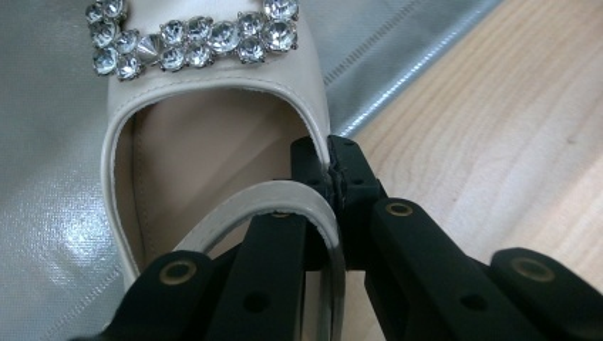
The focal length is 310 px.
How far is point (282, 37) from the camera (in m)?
0.10
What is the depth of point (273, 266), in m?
0.06
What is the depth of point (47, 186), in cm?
14.9
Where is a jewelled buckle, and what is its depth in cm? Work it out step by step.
Pixel: (189, 43)
Edges: (93, 40), (296, 40)
Apparent size = 296 - 93 = 203 px
True size ≈ 6.6 cm
Distance from the camera = focal length * true size / apparent size = 310 * 6.6 / 203 = 10.1 cm
